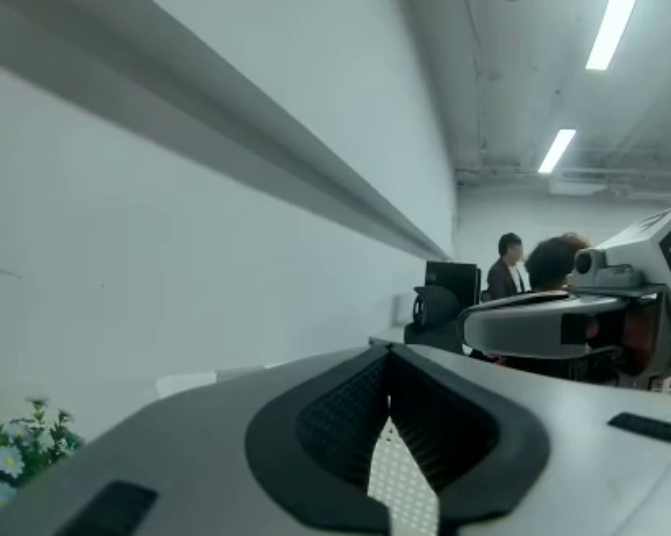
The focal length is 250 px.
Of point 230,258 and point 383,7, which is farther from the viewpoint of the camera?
point 383,7

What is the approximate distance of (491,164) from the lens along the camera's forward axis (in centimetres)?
383.4

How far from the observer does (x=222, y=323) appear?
2.060 feet

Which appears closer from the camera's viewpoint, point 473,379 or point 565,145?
point 473,379

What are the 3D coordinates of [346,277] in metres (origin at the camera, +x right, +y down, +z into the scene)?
(0.052, 0.047, 1.183)

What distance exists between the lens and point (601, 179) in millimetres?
2825

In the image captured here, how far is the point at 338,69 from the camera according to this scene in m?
0.64

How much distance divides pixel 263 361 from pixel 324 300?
0.35 m

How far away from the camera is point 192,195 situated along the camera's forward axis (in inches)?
20.42

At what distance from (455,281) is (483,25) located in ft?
7.88

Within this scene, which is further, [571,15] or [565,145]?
[565,145]

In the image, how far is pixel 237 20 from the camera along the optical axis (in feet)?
1.07

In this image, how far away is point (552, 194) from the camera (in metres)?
3.71

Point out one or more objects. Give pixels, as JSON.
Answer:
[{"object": "small plant", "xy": [7, 446]}]

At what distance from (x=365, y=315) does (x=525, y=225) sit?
4548 mm

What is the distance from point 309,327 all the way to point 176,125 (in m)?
0.76

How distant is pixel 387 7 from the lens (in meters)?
0.90

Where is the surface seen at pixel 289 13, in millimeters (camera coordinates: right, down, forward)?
(-149, -593, 418)
